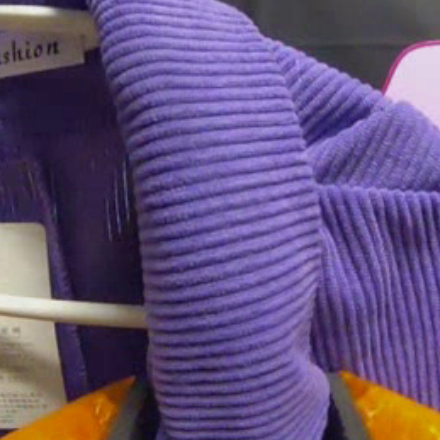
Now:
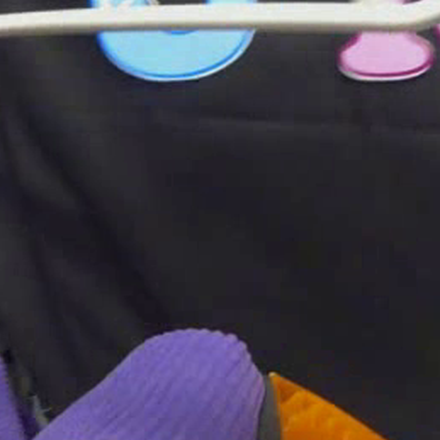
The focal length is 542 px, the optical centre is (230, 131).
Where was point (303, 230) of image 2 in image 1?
hidden
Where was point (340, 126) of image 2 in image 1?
hidden
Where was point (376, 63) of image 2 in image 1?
hidden
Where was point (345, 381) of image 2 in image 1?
out of view
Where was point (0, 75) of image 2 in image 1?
out of view
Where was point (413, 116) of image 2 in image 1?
hidden
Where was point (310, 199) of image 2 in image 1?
hidden
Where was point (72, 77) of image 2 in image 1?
out of view
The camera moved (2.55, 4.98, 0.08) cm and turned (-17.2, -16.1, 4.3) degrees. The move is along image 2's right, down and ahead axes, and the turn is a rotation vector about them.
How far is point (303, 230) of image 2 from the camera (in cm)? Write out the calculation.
Same point in image 1: hidden, so can't triangulate
Estimated depth: about 69.5 cm
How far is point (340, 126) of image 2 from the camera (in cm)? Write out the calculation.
Same point in image 1: hidden, so can't triangulate
Estimated depth: about 63.6 cm
